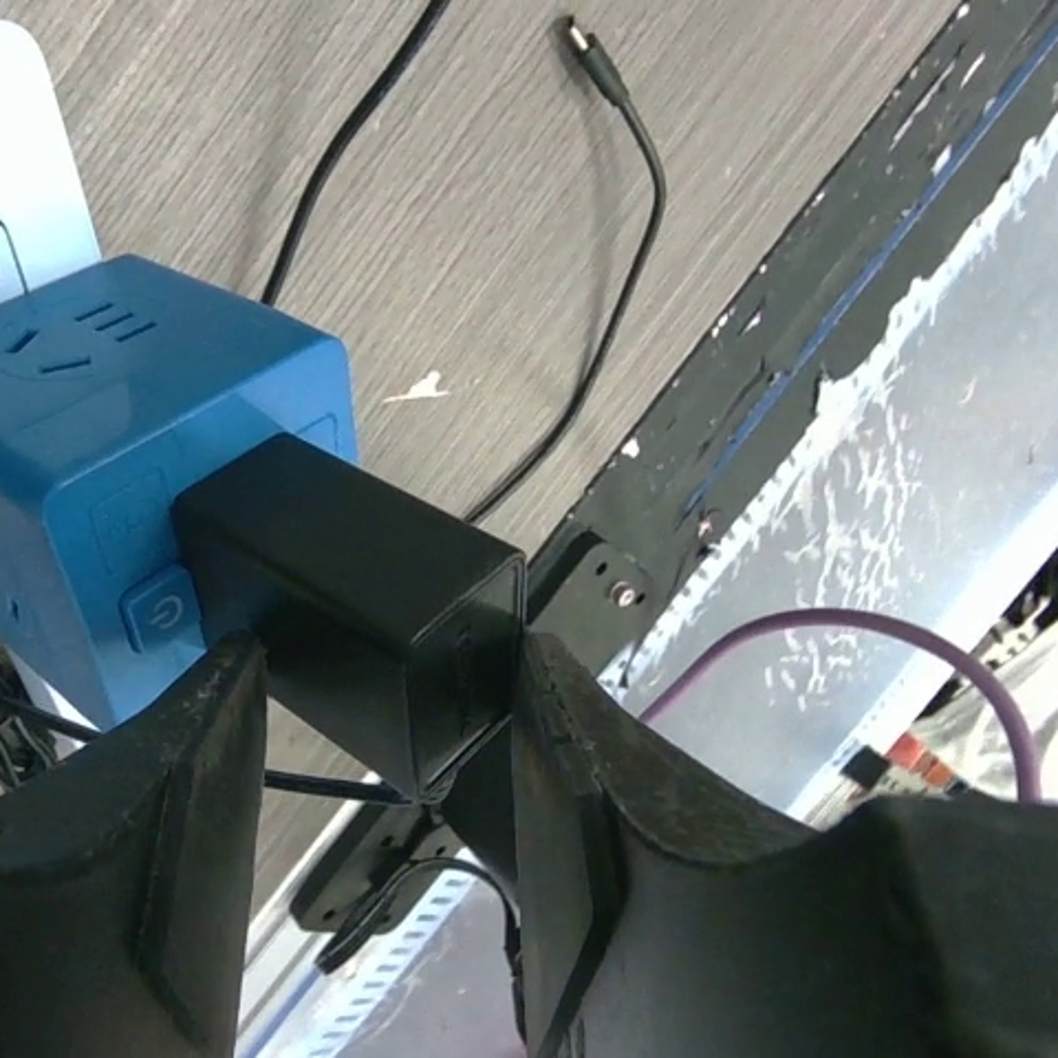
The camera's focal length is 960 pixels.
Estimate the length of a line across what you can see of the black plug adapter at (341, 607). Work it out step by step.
Physical span ≈ 3.6 cm
Endpoints: (275, 696), (423, 500)
Apparent span = √((423 − 275)² + (696 − 500)²) = 246 px
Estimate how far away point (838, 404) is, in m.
0.43
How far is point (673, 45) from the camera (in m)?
0.27
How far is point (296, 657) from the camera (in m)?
0.13
